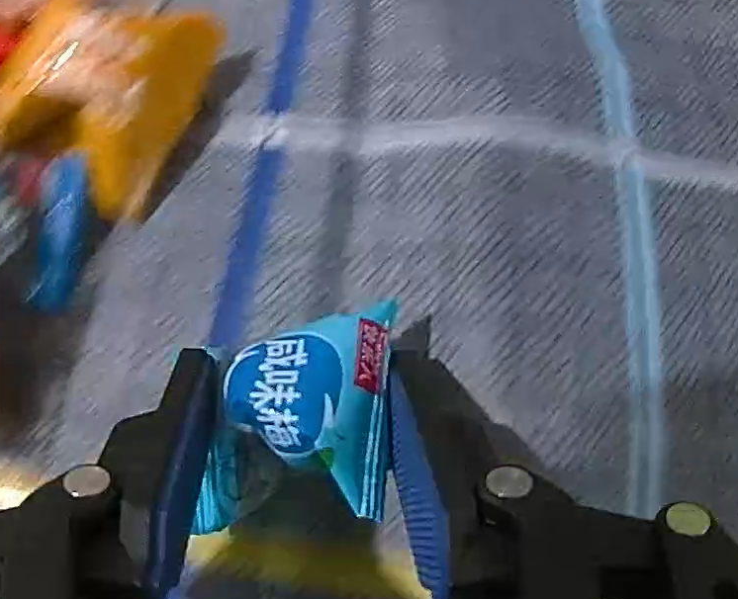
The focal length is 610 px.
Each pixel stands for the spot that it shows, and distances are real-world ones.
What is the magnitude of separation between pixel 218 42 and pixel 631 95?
12.8 cm

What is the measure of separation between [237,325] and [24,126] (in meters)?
0.081

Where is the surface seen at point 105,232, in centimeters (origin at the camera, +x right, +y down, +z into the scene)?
(-7.1, -1.7, 15.4)

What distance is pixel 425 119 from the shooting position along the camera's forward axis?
165 millimetres

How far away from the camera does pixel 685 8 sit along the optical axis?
18.0 centimetres

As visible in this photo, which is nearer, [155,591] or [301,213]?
[155,591]

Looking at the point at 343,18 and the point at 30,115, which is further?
the point at 343,18

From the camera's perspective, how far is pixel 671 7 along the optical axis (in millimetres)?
181

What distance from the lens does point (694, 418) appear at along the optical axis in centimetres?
12.9

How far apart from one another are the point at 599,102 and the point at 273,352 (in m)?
0.124

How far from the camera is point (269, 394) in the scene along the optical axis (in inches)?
4.08

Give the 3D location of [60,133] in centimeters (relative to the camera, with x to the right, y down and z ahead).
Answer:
(-8.3, -4.3, 14.4)

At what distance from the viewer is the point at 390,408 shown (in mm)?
112

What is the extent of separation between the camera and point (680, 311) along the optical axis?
140 mm

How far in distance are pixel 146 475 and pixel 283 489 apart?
0.165ft

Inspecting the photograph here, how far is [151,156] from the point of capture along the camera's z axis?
152 mm

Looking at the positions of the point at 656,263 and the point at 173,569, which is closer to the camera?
the point at 173,569
